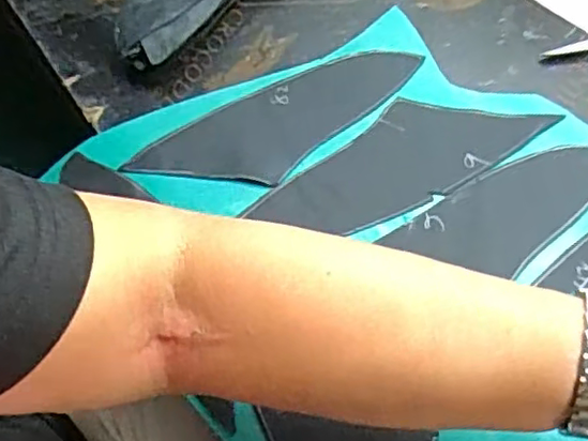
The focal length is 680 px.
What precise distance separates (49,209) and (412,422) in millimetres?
163

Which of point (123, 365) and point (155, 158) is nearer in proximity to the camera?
point (123, 365)

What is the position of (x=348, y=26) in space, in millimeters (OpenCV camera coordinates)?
(39, -140, 487)

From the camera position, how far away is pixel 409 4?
49.5 centimetres

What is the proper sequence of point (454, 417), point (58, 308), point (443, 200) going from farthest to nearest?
point (443, 200) > point (454, 417) > point (58, 308)

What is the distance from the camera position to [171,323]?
0.272 meters

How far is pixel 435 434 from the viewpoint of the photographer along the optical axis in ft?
1.099

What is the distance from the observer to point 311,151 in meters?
0.432

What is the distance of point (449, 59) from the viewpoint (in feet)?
1.505

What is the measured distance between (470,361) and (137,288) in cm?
13.0

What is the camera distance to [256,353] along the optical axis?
26.6 cm

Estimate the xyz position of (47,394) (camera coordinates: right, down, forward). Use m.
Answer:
(-0.093, 0.066, 0.262)

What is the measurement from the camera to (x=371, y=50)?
471mm

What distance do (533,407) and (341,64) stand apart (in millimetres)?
286

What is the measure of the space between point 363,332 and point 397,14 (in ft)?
0.968

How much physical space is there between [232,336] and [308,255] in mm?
43

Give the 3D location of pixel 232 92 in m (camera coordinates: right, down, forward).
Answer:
(-0.041, -0.087, 0.462)

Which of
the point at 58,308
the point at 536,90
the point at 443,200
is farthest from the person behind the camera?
the point at 536,90

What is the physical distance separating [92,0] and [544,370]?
17.47 inches

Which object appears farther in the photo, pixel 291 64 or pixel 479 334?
pixel 291 64

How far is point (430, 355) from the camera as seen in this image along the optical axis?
0.835ft

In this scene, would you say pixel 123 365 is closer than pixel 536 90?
Yes

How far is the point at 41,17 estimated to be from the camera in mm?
540
